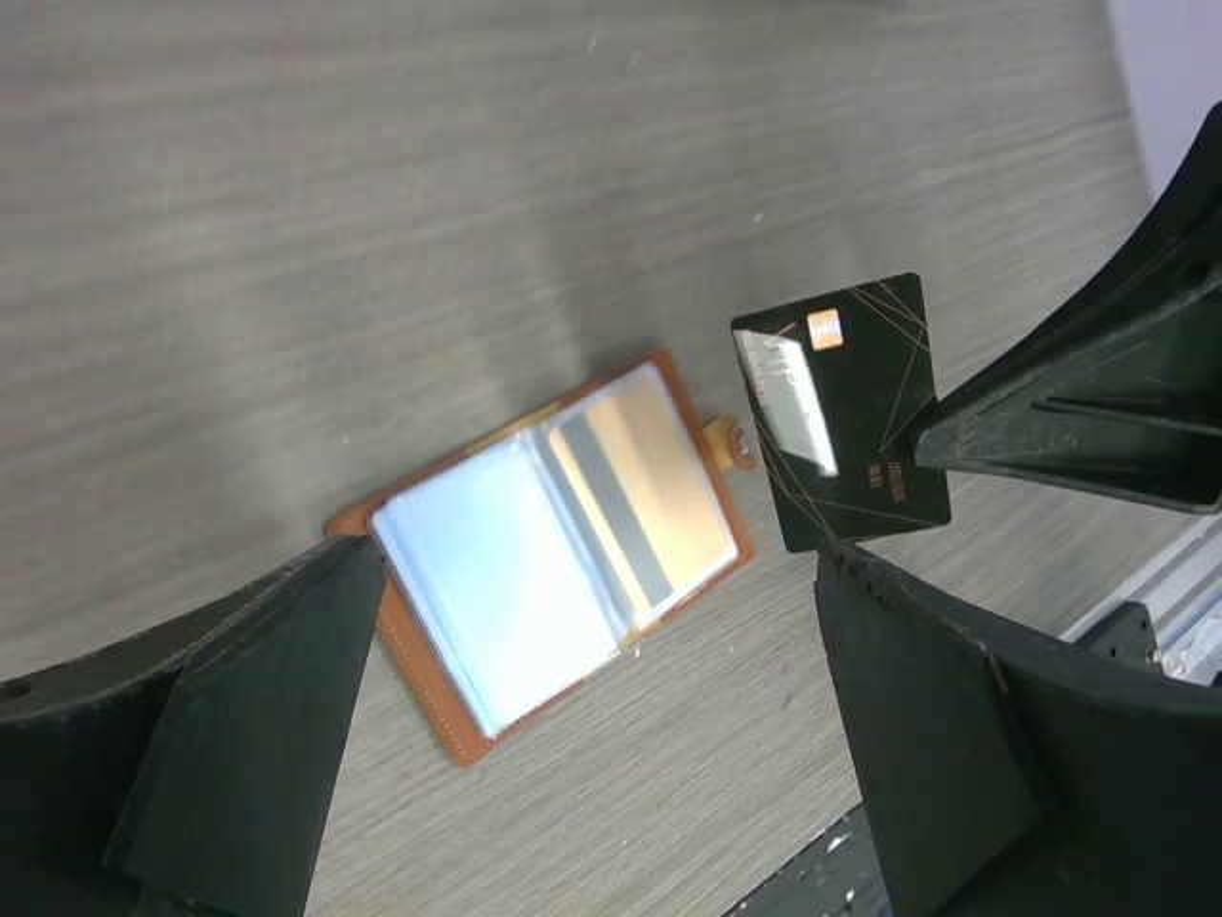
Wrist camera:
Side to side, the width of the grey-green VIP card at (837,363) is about 51 millimetres.
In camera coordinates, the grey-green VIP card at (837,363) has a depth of 216 millimetres.
